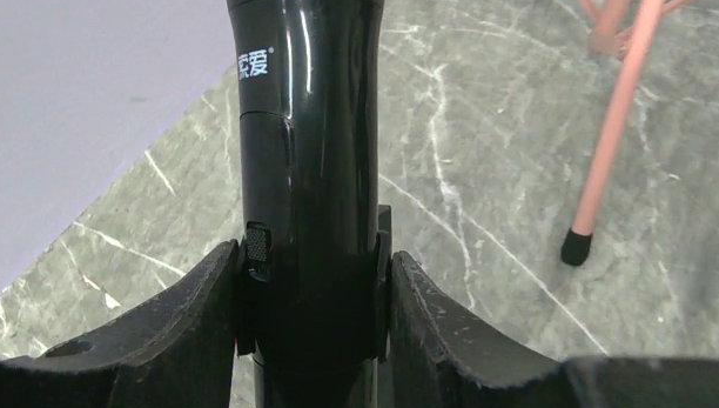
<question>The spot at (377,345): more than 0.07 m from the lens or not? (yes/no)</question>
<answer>Yes.</answer>
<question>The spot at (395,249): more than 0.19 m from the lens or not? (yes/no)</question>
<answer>Yes.</answer>
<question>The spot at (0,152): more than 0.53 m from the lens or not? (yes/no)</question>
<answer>No.</answer>
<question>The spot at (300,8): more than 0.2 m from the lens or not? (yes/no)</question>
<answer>No.</answer>
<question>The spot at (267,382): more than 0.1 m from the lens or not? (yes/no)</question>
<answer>Yes.</answer>
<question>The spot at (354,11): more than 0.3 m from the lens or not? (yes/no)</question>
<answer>No.</answer>
